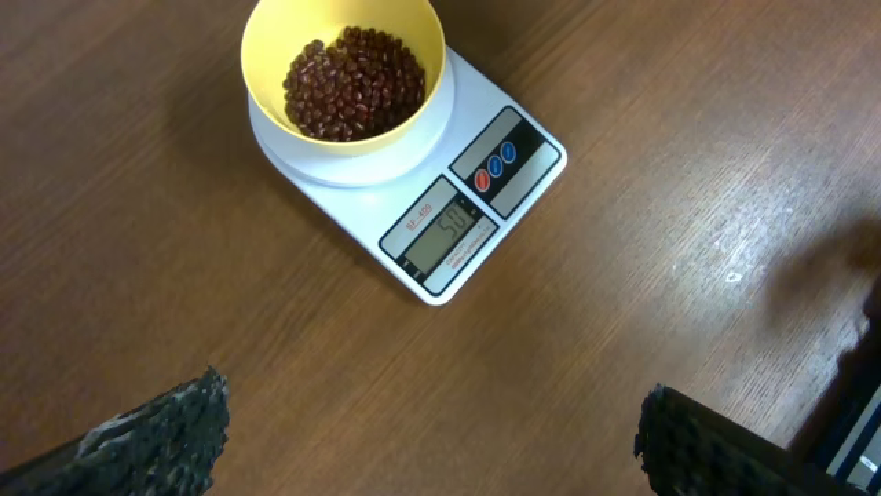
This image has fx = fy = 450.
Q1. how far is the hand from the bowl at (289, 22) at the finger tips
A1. 27.8 centimetres

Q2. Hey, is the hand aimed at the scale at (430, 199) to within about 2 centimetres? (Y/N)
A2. N

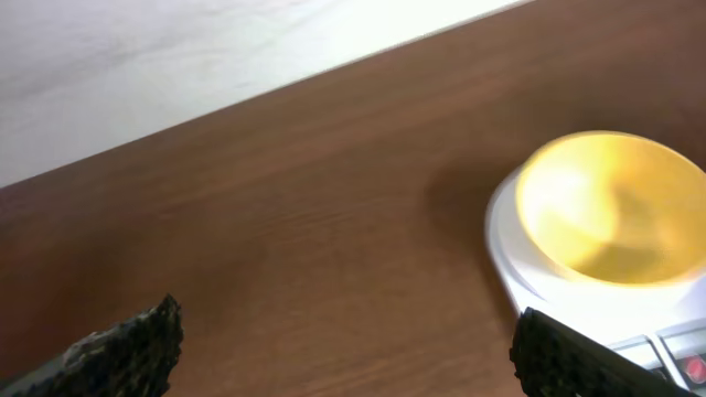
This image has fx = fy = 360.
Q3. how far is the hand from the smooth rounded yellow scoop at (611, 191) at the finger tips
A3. 28.8 centimetres

